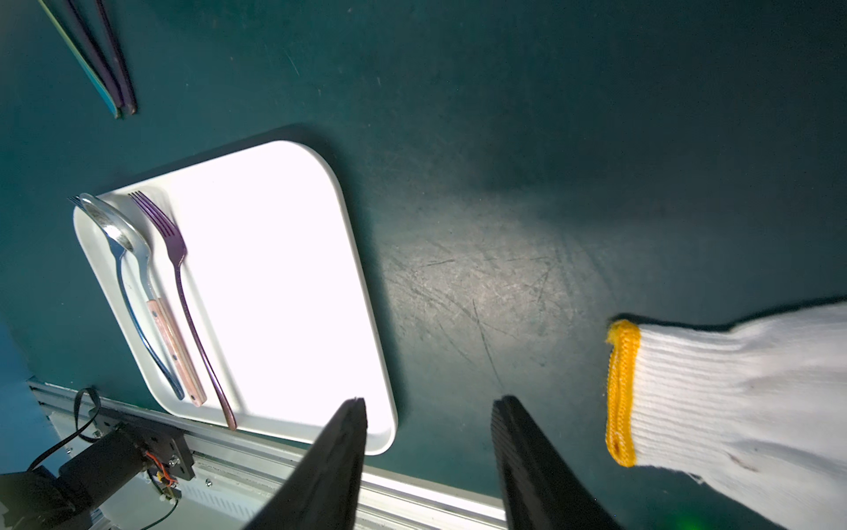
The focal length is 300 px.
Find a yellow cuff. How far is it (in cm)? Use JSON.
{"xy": [624, 334], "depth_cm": 14.7}
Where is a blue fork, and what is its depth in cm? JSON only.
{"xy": [119, 251], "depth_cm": 28.4}
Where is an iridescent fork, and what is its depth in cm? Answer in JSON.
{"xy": [174, 244], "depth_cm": 24.8}
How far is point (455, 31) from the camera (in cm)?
14.1
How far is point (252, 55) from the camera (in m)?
0.181
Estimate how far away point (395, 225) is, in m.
0.181
